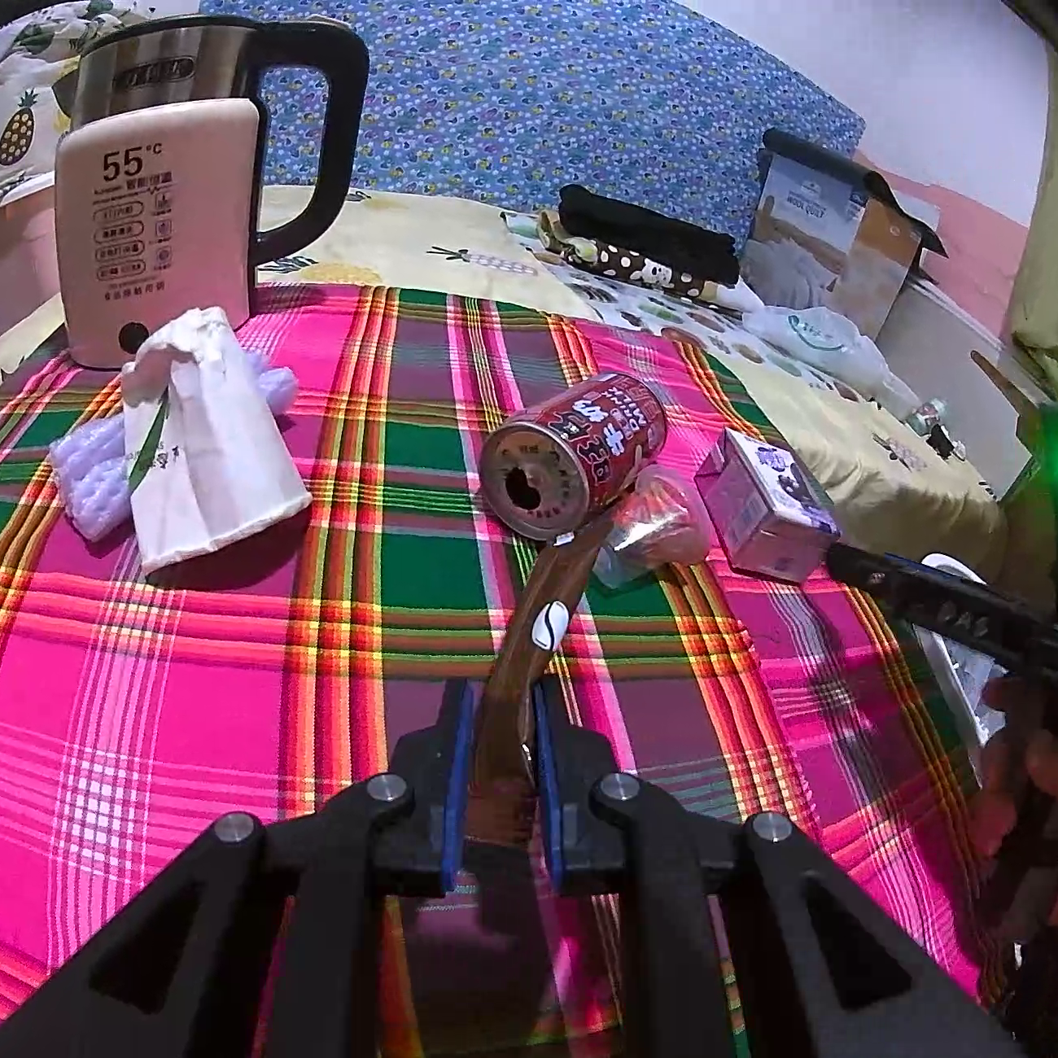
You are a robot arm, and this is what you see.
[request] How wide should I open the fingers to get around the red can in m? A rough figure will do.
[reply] 0.05 m
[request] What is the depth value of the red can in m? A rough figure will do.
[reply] 0.17 m
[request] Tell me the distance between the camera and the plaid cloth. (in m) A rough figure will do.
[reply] 0.11 m
